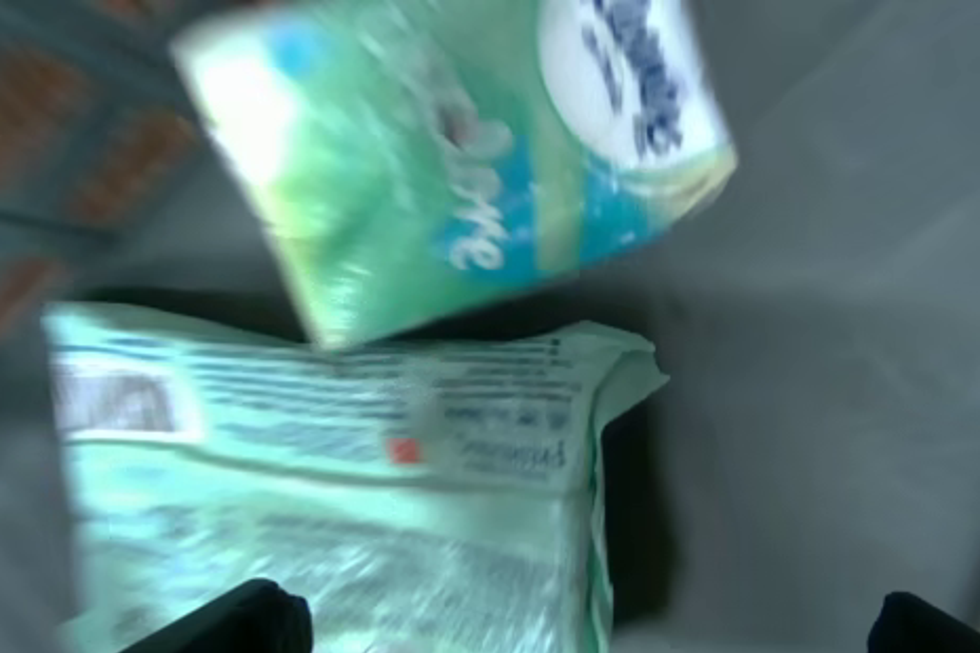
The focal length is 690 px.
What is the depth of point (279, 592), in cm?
9.5
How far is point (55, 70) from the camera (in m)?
0.10
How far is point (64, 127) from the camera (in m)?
0.11
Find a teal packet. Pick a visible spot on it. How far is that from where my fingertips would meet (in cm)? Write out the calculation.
Where the fingertips would meet: pixel (576, 623), depth ≈ 9.5 cm
Teal packet: pixel (468, 144), depth ≈ 10.5 cm
Ahead = object depth - fingertip depth = 10.5 - 9.5 = 1.0 cm
Right of the fingertips ≈ -1.7 cm
Down from the fingertips ≈ -7.0 cm
Straight-line distance = sqrt(ahead^2 + right^2 + down^2) = sqrt(1.0^2 + (-1.7)^2 + (-7.0)^2) = 7.3 cm
